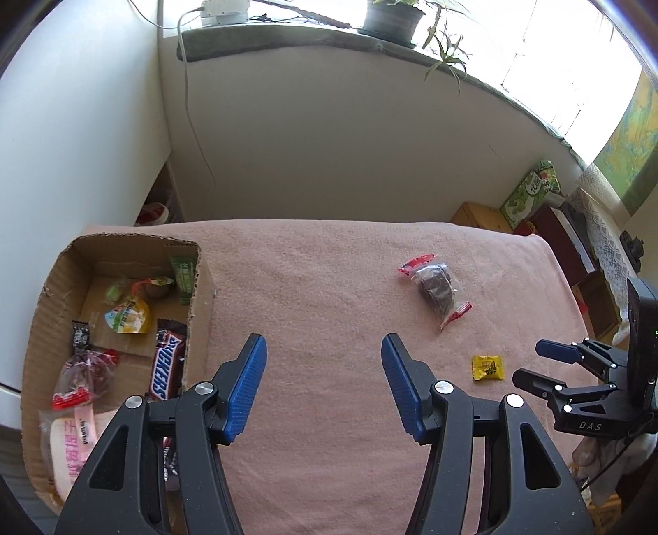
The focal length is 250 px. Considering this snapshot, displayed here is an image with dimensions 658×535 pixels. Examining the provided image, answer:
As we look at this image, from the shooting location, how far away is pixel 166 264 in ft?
0.64

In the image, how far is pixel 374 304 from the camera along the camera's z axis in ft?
0.79

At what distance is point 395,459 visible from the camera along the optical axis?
0.544 feet

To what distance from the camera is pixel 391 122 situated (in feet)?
1.75

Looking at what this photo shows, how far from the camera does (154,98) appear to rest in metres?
0.35

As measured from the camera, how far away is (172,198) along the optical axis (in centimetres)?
61.2

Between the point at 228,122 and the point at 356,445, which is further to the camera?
the point at 228,122

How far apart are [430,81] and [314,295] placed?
0.58 meters

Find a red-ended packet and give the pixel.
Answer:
(84, 377)

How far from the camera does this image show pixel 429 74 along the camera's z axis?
1.069 feet

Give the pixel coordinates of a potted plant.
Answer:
[391, 18]

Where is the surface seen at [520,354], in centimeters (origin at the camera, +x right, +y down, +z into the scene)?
(24.5, 10.2, 23.3)

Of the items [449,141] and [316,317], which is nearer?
[316,317]

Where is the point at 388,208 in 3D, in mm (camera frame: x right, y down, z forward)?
(211, -212, 791)

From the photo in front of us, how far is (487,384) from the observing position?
211 mm

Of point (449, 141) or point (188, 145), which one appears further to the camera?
point (449, 141)

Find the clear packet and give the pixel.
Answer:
(435, 285)

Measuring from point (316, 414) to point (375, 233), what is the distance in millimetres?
205

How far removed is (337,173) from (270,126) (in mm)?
227

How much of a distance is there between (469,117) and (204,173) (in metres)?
0.74

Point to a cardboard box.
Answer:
[45,296]
